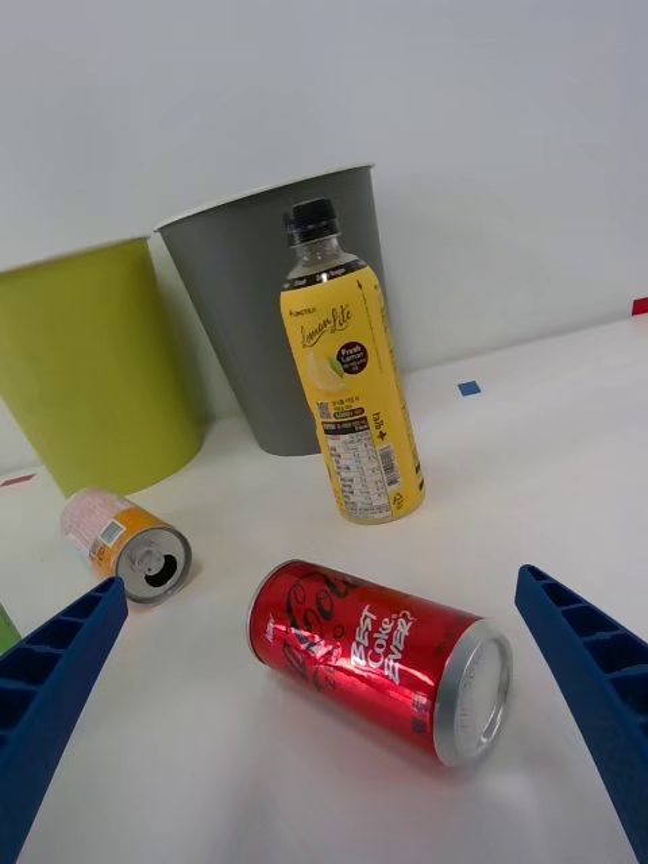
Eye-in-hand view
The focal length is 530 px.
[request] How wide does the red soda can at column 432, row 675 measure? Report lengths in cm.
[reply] 4.9
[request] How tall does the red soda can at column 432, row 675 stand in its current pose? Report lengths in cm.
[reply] 5.4
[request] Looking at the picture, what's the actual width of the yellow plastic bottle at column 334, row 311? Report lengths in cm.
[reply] 5.8
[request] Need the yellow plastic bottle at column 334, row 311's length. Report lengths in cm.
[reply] 20.5
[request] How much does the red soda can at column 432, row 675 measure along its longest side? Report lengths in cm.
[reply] 11.4
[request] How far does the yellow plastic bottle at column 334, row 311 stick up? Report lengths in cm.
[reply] 20.1
